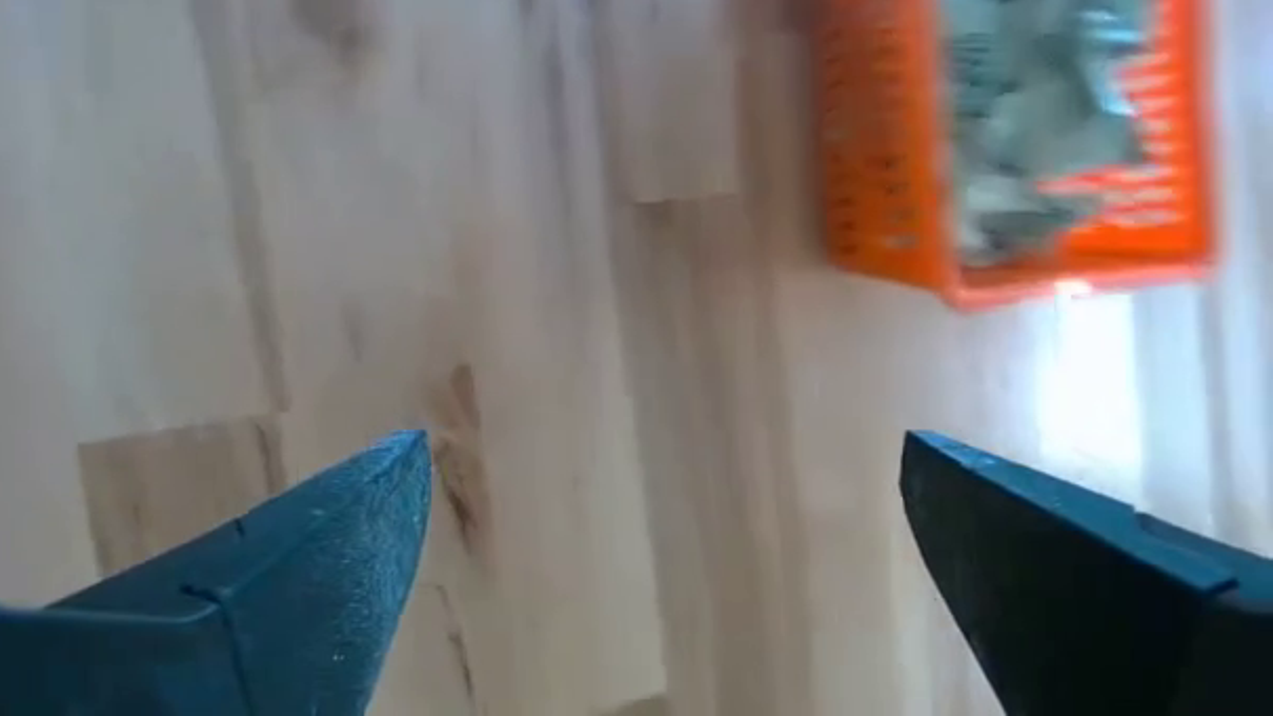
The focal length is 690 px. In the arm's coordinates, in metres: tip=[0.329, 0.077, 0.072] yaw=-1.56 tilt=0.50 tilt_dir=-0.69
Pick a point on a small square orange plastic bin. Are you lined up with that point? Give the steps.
Small square orange plastic bin: at (1143, 245)
Going straight down, the gripper lands at: (546, 411)
Offset right in the image ≈ 0.176 m
Offset up in the image ≈ 0.049 m
Image right, in the arm's axes = (cos(yaw), sin(yaw)) = (cos(-1.56), sin(-1.56)) = (0.011, -1.000)
Image up, in the arm's axes = (-sin(yaw), cos(yaw)) = (1.000, 0.011)
Move = offset right × image right + offset up × image up = 0.176 × (0.011, -1.000) + 0.049 × (1.000, 0.011) = (0.051, -0.175) m
Target = tip + move = (0.329, 0.077) + (0.051, -0.175) = (0.380, -0.098) m
Length of the move = √(0.051² + (-0.175)²) = 0.182 m
Lined up (within 0.02 m)? 0.182 ≥ 0.02, so no
